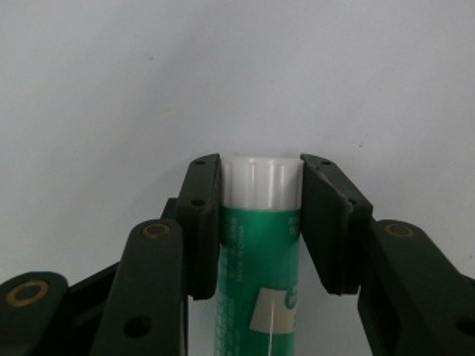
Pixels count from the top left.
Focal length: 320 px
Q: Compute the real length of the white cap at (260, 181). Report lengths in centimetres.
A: Approximately 2.1 cm.
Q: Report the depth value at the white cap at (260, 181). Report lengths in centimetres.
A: The camera is 8.2 cm from the white cap at (260, 181).
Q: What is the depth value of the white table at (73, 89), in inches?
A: It's about 4.5 in away.
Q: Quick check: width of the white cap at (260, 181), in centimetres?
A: Roughly 1.3 cm.
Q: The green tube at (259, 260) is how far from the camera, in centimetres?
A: Depth: 8.2 cm.
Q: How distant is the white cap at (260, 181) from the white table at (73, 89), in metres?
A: I get 0.078 m.
